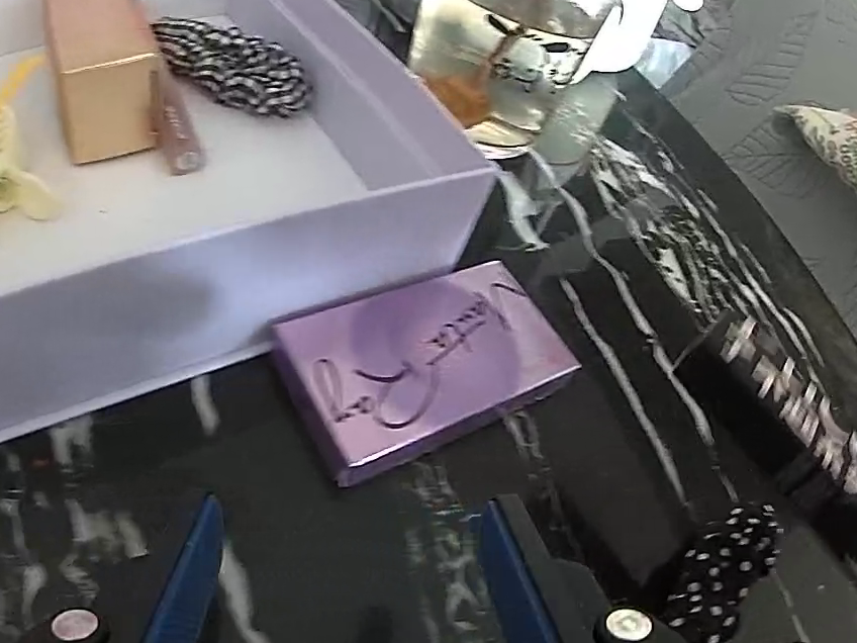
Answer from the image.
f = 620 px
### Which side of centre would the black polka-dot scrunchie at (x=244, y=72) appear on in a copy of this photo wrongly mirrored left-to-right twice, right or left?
left

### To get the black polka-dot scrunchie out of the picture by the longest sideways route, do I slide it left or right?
right

